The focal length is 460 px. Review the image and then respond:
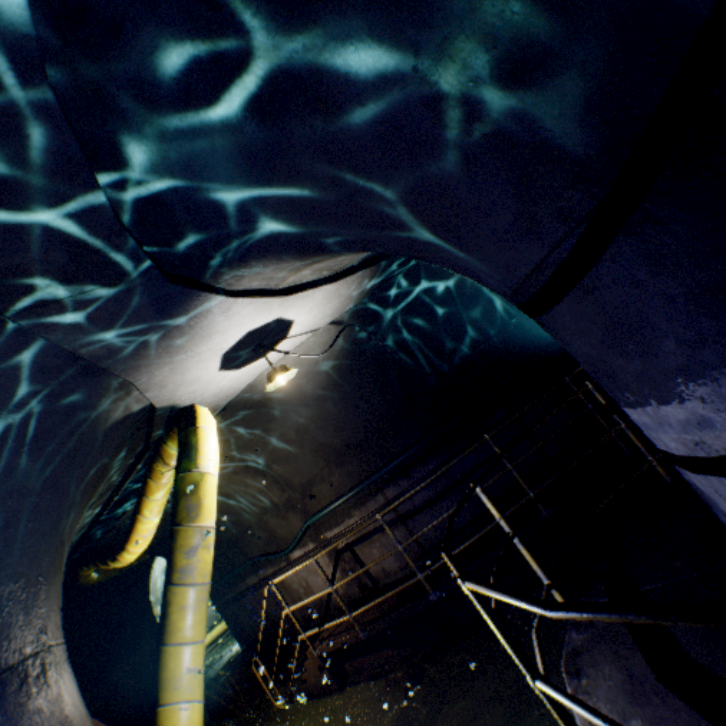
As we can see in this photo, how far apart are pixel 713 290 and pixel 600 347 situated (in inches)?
26.5

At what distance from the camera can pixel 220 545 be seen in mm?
10377

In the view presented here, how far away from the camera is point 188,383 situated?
16.4 feet

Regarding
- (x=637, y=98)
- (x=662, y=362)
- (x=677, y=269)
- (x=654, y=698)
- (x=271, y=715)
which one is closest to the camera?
(x=637, y=98)

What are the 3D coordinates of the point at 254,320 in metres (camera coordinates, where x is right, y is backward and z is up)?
(-1.13, -4.71, 0.43)

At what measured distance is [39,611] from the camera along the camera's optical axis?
370 centimetres

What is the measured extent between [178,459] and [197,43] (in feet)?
12.3

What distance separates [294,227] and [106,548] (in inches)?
309

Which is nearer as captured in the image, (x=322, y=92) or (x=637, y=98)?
(x=637, y=98)

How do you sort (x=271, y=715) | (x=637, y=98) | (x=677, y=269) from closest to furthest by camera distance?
(x=637, y=98)
(x=677, y=269)
(x=271, y=715)

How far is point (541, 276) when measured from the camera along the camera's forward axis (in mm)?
2534

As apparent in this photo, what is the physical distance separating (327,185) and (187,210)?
2.85 feet

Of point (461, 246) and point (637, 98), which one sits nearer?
point (637, 98)

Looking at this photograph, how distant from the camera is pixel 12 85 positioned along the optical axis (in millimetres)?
1620

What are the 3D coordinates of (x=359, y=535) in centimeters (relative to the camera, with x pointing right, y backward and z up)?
(-9, -806, -307)

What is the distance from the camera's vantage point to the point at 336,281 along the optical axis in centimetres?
526

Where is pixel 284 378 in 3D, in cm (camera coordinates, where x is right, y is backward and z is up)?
(-96, -550, -19)

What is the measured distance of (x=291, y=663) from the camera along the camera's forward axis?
2.86 m

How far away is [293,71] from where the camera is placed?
6.46ft

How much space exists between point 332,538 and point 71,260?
704cm

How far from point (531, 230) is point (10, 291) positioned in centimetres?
273

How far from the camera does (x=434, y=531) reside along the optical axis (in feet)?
24.7

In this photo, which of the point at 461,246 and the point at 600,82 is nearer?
the point at 600,82
